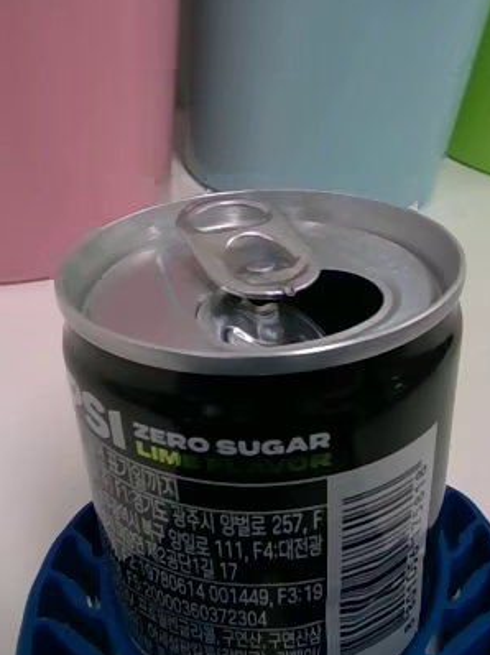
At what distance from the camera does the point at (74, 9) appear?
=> 21.4 centimeters
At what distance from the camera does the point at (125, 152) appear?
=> 26.3 centimeters
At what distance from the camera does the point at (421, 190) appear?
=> 33.9 centimeters
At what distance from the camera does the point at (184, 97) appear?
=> 34.1 centimeters
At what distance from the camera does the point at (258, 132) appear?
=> 30.6 centimeters
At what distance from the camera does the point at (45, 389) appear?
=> 22.8 centimeters
